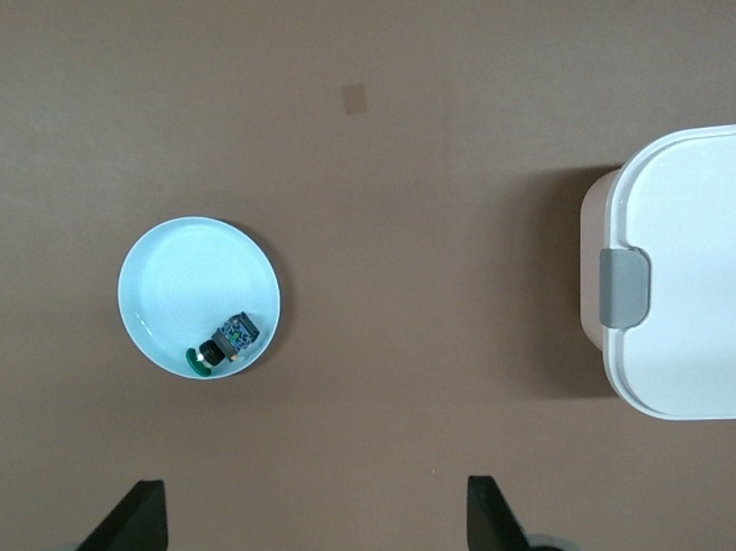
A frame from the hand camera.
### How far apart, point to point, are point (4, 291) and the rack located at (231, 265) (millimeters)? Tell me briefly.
I don't see the rack anywhere in the frame.

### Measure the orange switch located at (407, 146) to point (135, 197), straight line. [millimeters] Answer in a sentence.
I can't tell, because I don't see any orange switch.

### Quick check: how far is point (42, 161) from point (315, 483) (millimeters)? Tell me briefly.
Measured in 3D, the distance from point (42, 161) to point (315, 483) is 488mm.

### If I'm looking through this camera, how far away is the light blue plate (millimeters)? Answer in a sentence.
From the lens, the light blue plate is about 576mm away.

